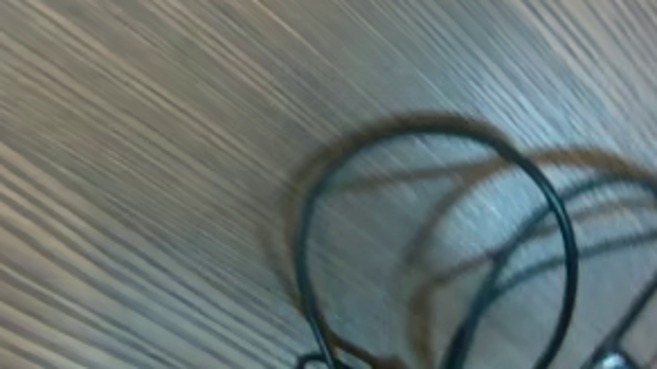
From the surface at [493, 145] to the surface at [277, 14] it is 0.083 metres.
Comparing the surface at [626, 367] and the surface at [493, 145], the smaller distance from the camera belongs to the surface at [493, 145].
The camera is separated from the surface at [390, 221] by 0.239 metres.
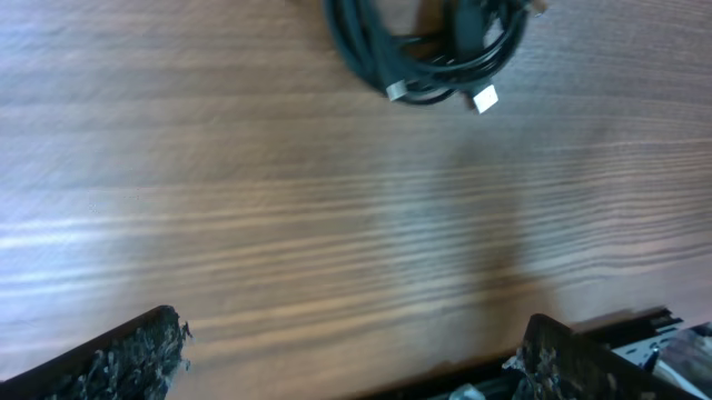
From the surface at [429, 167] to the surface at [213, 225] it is 0.131 metres.
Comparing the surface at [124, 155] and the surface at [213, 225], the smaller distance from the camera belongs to the surface at [124, 155].
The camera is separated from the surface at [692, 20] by 0.231 metres.
